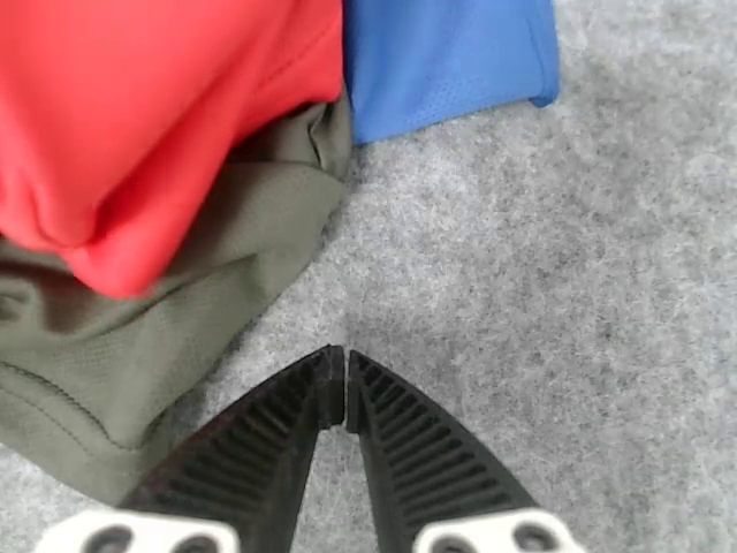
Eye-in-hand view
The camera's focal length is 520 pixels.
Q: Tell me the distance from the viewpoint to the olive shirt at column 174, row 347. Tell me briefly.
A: It's roughly 131 mm from the lens.
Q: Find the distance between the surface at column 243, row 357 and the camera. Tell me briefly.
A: Estimated at 136 mm.
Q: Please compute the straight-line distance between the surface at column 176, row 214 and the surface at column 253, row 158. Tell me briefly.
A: Approximately 35 mm.
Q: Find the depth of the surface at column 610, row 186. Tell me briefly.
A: The camera is 144 mm from the surface at column 610, row 186.
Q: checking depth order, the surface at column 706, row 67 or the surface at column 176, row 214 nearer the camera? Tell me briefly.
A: The surface at column 176, row 214 is closer.
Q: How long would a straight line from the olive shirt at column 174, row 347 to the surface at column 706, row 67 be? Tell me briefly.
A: Estimated: 165 mm.
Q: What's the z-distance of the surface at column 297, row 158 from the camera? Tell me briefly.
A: That's 135 mm.
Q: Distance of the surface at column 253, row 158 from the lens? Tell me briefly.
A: Around 134 mm.
